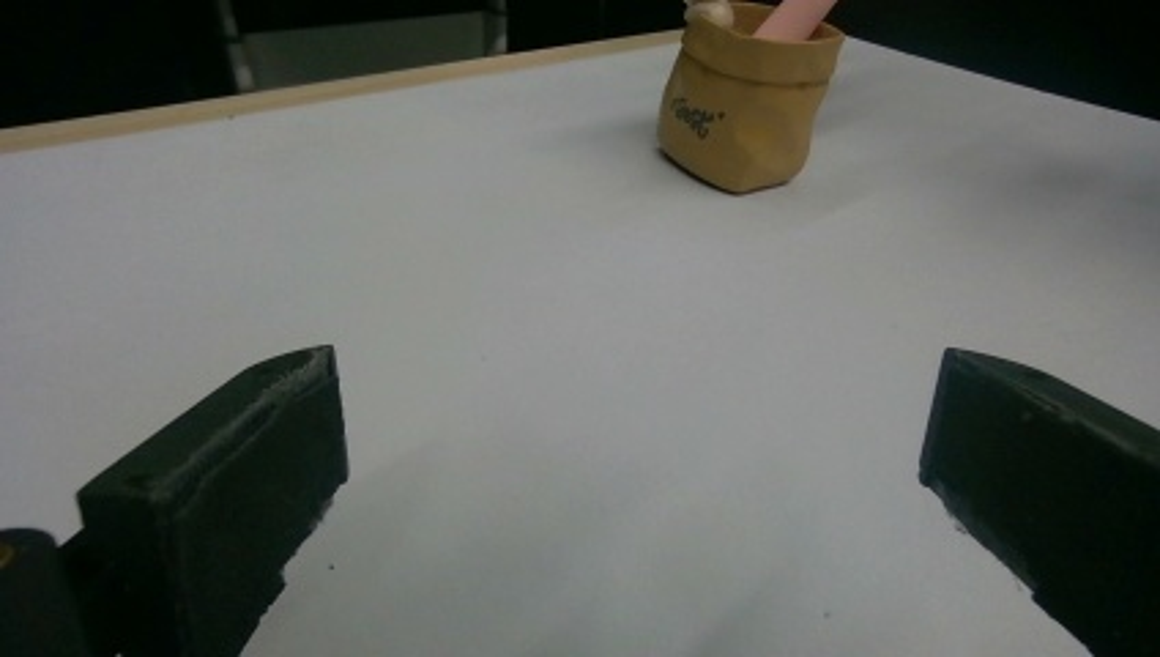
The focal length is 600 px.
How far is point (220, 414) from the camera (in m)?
0.067
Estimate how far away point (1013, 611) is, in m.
0.152
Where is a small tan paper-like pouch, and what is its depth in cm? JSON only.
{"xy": [748, 86], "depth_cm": 28.0}
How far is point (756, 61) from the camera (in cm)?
27.2
